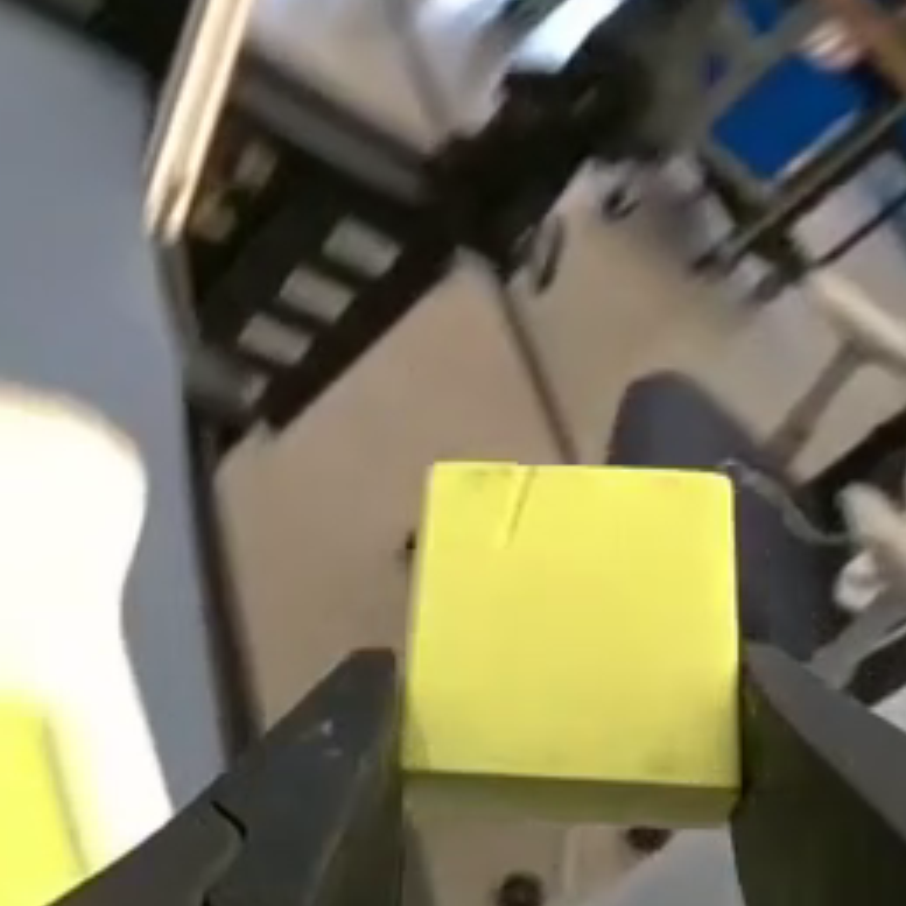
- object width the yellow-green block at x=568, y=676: 2.9 cm
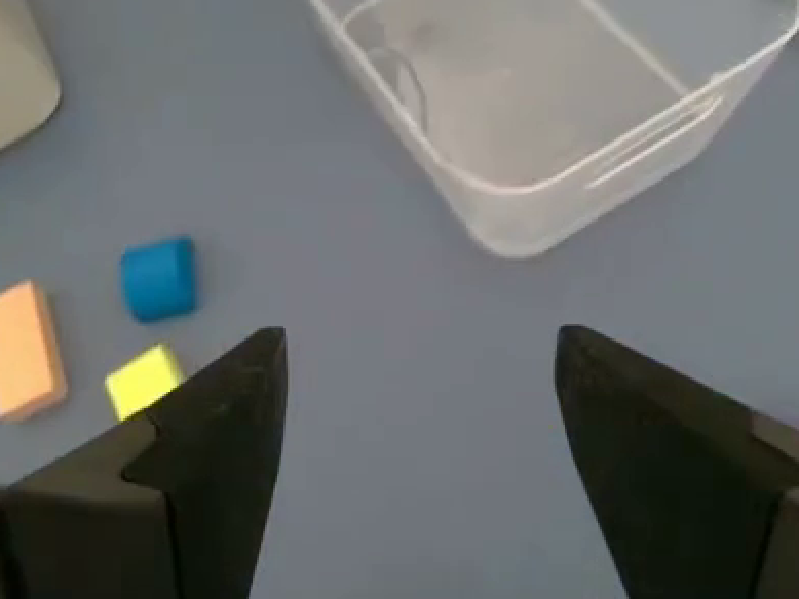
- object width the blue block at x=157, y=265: 3.3 cm
